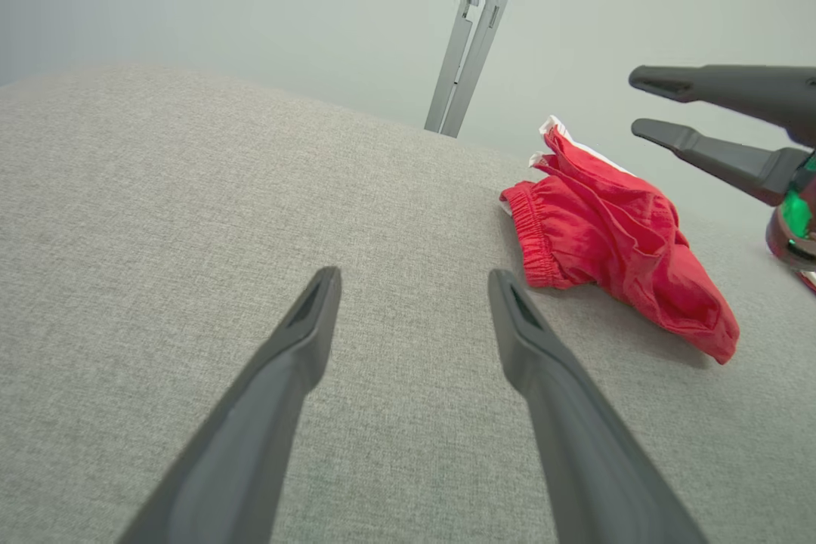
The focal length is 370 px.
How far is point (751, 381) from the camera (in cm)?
24.8
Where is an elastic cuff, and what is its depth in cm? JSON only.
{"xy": [542, 274], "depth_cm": 24.2}
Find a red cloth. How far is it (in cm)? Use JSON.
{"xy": [596, 220], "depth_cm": 24.1}
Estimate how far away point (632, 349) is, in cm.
23.9
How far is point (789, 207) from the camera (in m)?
0.17
